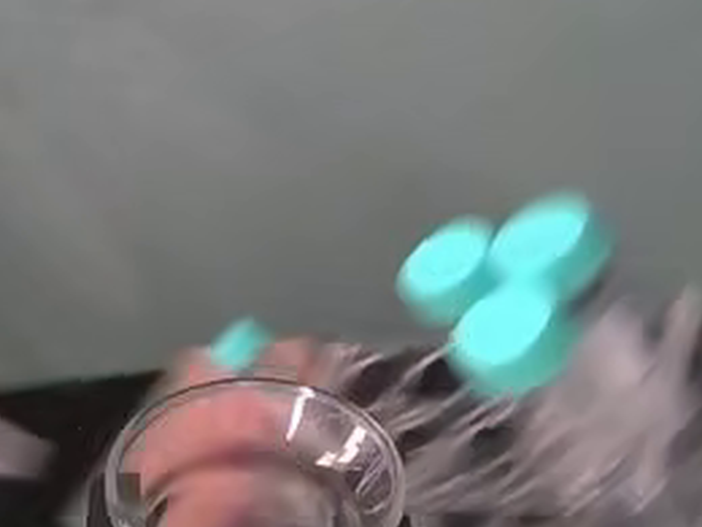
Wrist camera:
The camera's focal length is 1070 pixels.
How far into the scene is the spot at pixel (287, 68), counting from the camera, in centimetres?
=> 89.4 cm
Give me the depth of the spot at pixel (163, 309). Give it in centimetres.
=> 134.4 cm
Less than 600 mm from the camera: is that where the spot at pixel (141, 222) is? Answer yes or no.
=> No
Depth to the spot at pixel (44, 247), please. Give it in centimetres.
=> 129.7 cm
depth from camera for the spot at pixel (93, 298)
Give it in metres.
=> 1.385 m
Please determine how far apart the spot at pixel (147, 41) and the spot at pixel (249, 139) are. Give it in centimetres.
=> 14.0 cm
